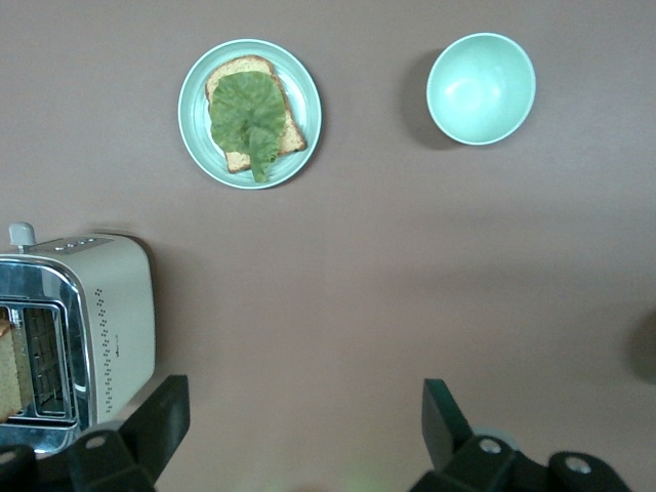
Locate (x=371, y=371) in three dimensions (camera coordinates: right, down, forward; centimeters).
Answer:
(6.5, 19.5, 63.9)

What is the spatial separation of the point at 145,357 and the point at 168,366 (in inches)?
2.64

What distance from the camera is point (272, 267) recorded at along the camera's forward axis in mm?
610

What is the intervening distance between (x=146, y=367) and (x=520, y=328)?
57.9cm

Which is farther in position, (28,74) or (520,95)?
(28,74)

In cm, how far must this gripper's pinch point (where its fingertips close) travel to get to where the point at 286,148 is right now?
43.9

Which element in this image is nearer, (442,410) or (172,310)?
(442,410)

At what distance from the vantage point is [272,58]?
53.7 centimetres

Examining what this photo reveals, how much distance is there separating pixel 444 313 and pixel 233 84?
450 mm

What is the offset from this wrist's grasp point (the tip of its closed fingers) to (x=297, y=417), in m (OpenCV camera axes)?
(-0.046, 0.217, 0.497)

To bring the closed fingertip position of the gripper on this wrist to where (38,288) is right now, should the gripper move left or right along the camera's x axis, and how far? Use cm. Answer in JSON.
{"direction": "left", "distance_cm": 31.8}

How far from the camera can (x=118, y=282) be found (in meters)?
0.518

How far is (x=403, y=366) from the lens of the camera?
635 millimetres

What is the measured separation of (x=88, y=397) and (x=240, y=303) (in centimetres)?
23.2

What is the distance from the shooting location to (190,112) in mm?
554

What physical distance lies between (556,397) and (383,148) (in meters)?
0.485

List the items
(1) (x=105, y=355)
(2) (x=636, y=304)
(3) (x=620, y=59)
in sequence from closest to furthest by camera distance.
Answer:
1. (1) (x=105, y=355)
2. (3) (x=620, y=59)
3. (2) (x=636, y=304)

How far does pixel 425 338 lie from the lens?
0.625 metres

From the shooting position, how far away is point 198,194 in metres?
0.592

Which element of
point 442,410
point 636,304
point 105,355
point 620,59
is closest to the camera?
point 442,410

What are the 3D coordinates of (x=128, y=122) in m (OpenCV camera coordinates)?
(-0.295, -0.186, 0.574)

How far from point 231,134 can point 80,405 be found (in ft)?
1.277

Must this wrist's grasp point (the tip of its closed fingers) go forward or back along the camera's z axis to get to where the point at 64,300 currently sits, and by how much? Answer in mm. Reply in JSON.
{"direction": "forward", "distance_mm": 281}

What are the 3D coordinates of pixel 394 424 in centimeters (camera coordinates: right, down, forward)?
(10.4, 29.0, 65.7)

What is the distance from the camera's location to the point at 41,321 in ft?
1.544

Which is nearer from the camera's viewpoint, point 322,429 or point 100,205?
point 100,205

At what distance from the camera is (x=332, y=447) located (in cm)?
67.0
